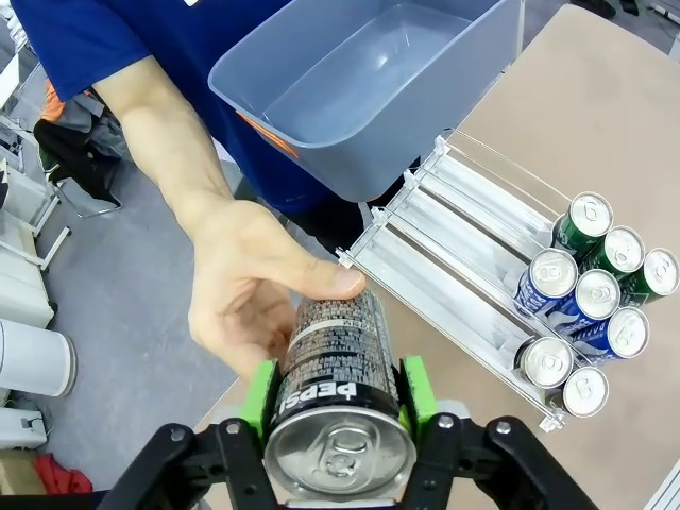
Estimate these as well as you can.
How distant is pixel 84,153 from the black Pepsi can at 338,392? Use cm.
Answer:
About 211.4 centimetres.
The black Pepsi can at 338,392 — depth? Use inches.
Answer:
The depth is 4.3 inches.
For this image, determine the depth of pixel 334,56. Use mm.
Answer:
Looks like 398 millimetres.
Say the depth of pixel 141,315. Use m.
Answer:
Around 1.736 metres.
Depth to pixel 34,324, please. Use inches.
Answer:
Estimated at 69.3 inches.
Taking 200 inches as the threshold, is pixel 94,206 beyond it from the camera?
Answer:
Nope.
